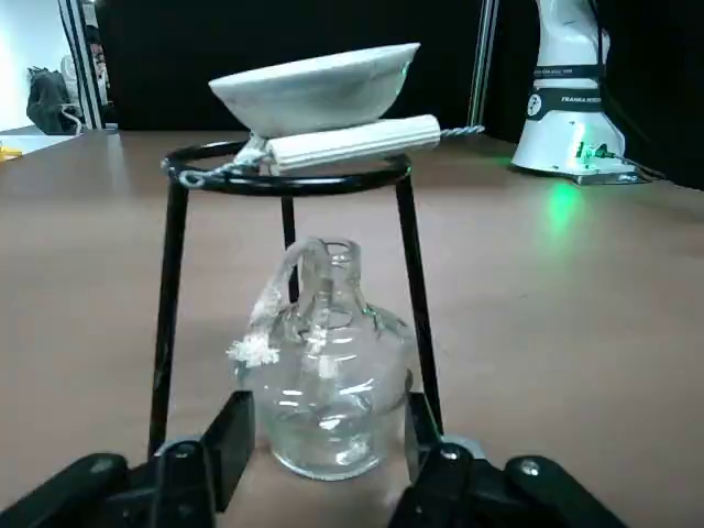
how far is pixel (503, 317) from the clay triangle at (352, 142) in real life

About 21.8 cm

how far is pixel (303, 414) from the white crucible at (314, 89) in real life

About 10.7 cm

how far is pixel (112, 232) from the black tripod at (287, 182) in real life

About 40.2 cm

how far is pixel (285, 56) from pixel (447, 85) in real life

About 48.9 cm

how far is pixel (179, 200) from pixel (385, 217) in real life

About 40.5 cm

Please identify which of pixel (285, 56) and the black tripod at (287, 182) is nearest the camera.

The black tripod at (287, 182)

